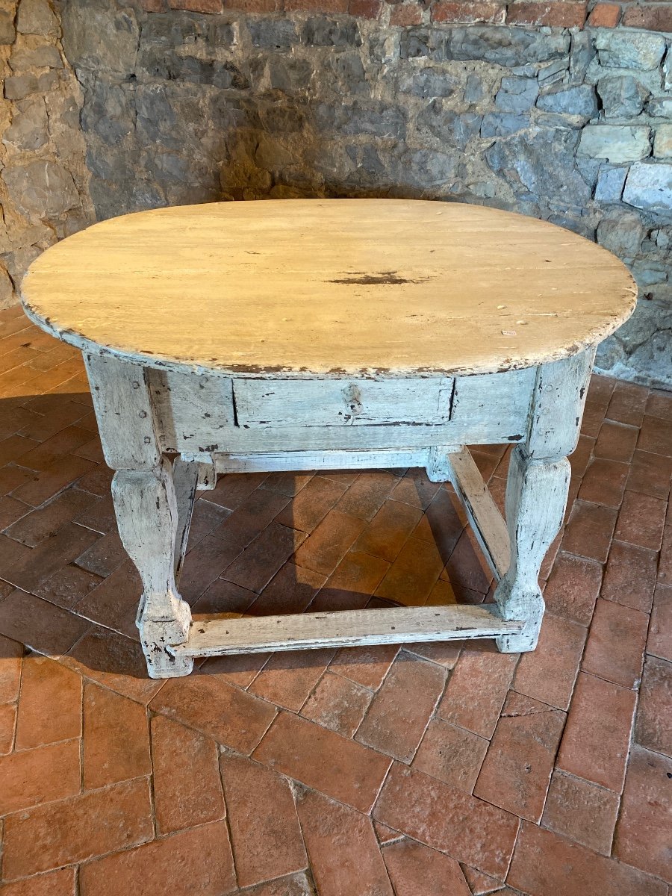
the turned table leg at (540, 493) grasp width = 0.11 m
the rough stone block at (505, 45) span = 0.37 m
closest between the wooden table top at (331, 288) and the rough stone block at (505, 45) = The wooden table top
